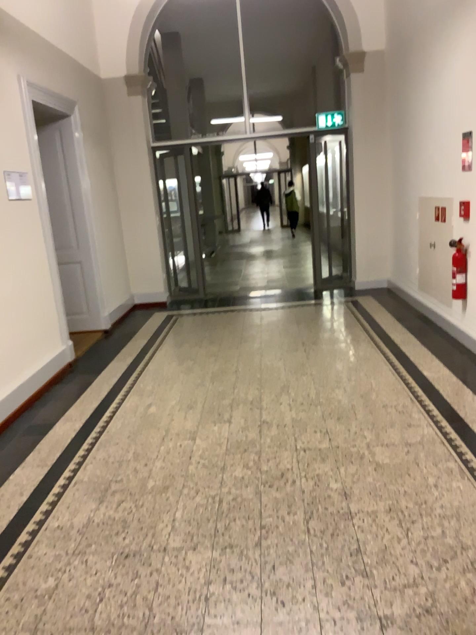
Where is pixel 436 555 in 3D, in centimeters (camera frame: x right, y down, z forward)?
(77, 94, 205)

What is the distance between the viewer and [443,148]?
4723 mm

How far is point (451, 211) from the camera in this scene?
4816mm

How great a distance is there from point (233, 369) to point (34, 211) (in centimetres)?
207

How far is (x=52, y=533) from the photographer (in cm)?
242

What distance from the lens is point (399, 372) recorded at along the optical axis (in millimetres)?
4109

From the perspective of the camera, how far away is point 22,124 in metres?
4.25

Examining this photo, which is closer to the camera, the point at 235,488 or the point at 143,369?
the point at 235,488

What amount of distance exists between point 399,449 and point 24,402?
8.98 ft

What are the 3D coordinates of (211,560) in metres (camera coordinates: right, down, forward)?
(-0.11, 1.01, 2.14)

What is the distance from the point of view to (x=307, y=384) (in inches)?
158

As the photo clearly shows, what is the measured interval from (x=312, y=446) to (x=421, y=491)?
0.69 m

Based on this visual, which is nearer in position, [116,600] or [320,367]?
[116,600]

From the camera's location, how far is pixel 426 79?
16.0ft

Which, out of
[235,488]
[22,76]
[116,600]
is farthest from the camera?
[22,76]

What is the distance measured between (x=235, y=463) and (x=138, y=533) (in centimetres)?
71

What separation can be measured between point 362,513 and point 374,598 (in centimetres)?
50

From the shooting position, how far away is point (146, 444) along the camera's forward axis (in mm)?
3223

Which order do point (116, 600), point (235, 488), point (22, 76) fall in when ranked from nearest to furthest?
1. point (116, 600)
2. point (235, 488)
3. point (22, 76)

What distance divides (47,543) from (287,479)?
1.16 m

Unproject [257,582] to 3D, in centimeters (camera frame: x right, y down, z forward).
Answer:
(8, 102, 200)

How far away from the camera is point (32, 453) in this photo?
3191mm

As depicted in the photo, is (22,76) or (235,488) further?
(22,76)
